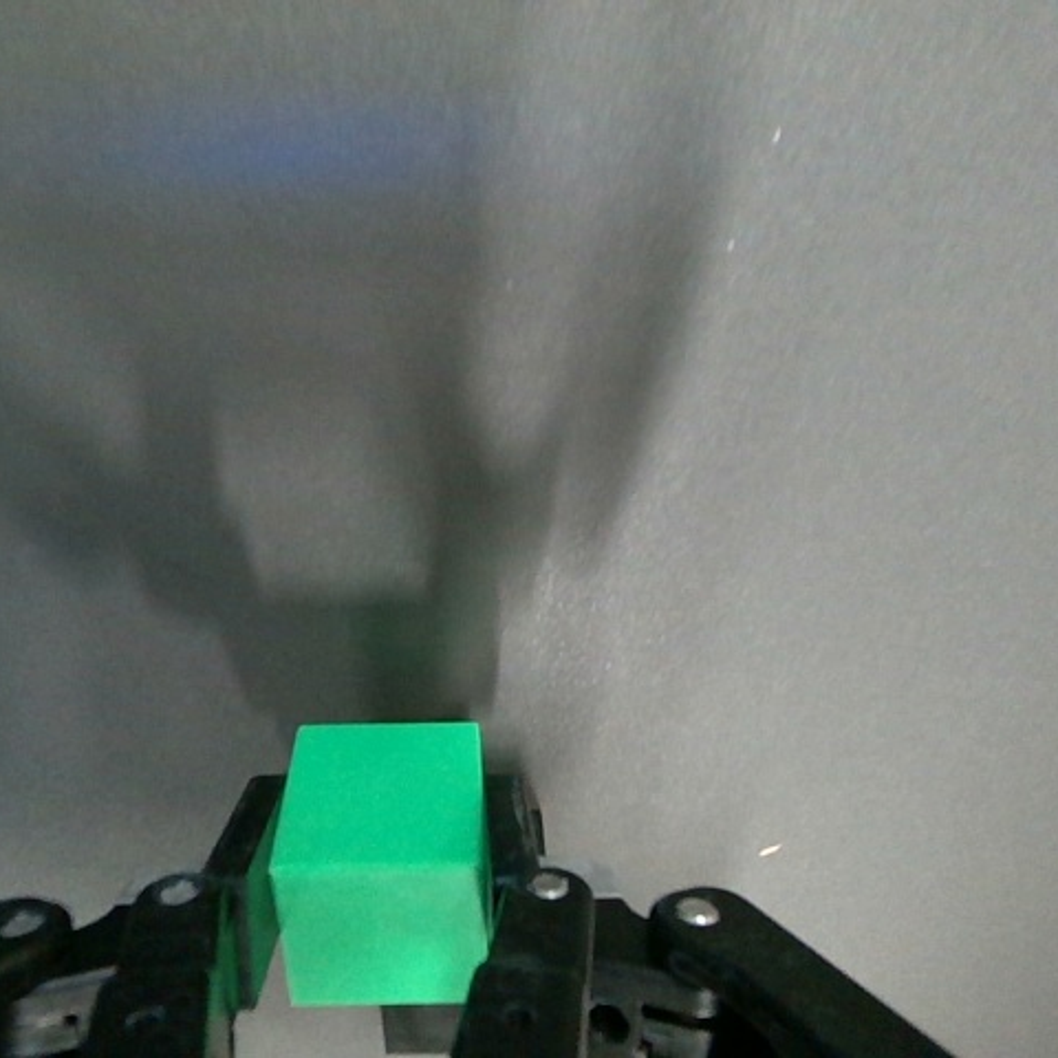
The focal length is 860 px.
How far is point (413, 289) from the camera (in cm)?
13.5
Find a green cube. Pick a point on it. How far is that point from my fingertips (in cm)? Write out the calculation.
Where the fingertips would meet: pixel (387, 861), depth ≈ 16.4 cm
Green cube: pixel (382, 827), depth ≈ 14.2 cm
Ahead = object depth - fingertip depth = 14.2 - 16.4 = -2.2 cm
Right of the fingertips ≈ 0.1 cm
Down from the fingertips ≈ -1.4 cm
Total distance = sqrt(ahead^2 + right^2 + down^2) = sqrt((-2.2)^2 + 0.1^2 + (-1.4)^2) = 2.6 cm
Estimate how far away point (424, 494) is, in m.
0.152
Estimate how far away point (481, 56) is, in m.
0.119
